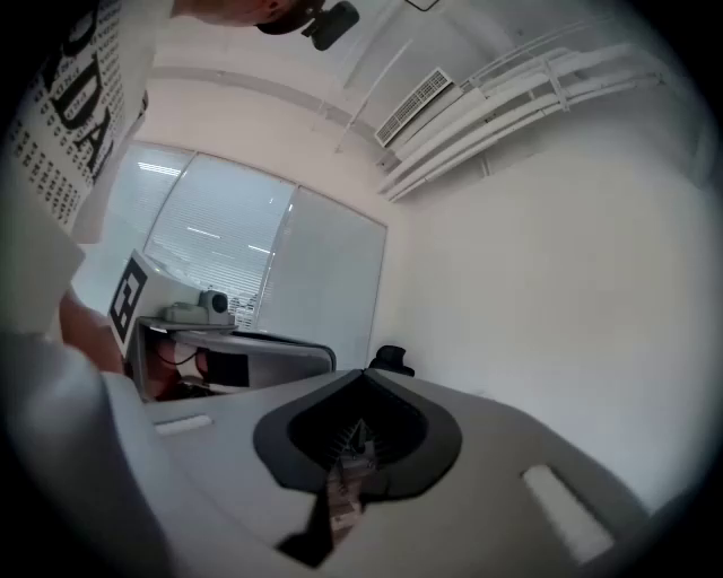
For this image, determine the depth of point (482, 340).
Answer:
41.6in.
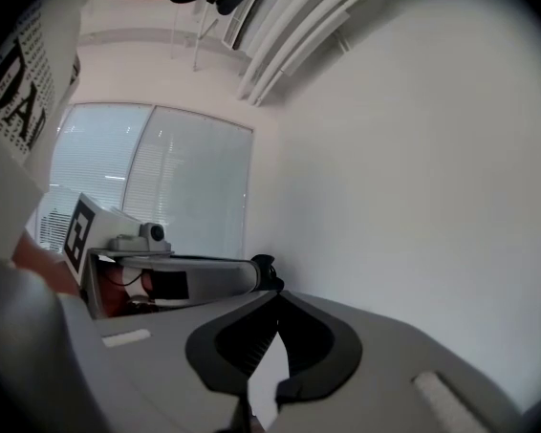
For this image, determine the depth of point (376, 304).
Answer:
20.5in.
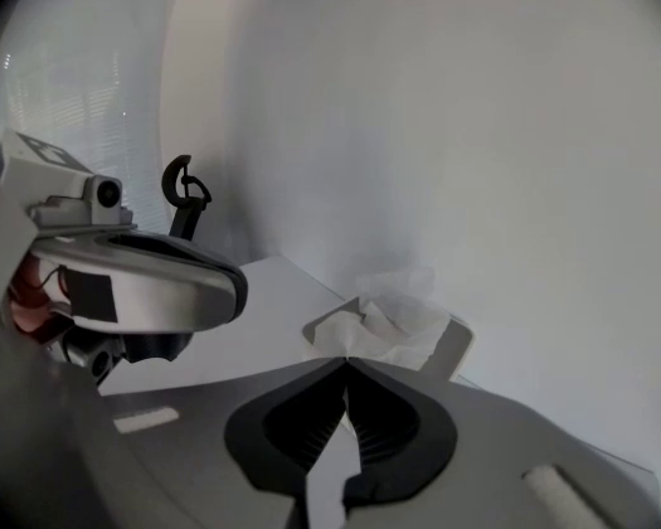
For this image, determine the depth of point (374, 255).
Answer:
10.0in.
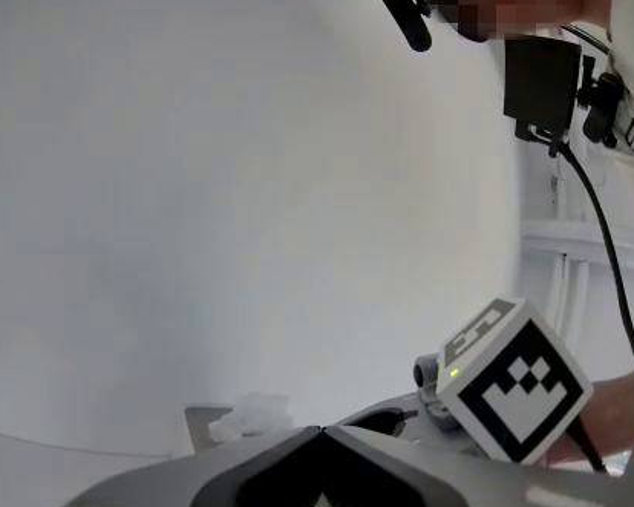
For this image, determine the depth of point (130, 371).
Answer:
6.6in.
